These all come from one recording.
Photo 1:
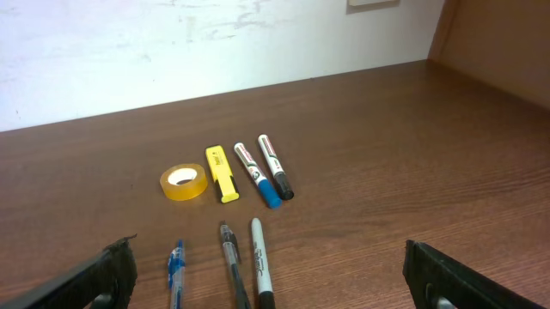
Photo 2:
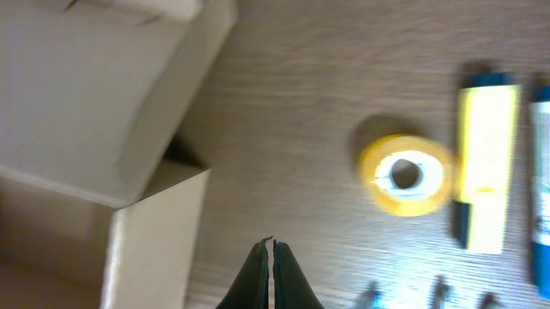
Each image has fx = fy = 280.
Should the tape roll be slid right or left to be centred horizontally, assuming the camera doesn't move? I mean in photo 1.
right
